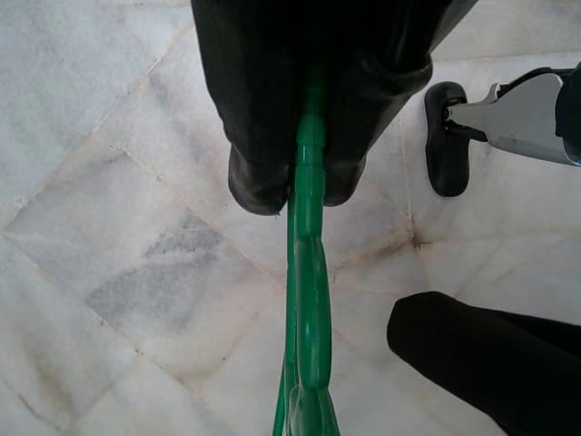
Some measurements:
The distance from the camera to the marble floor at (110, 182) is 61 cm.
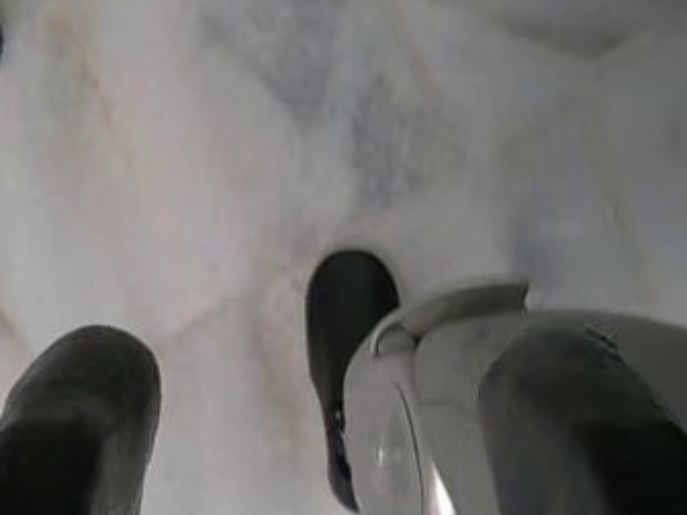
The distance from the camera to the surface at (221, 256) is 59 cm.
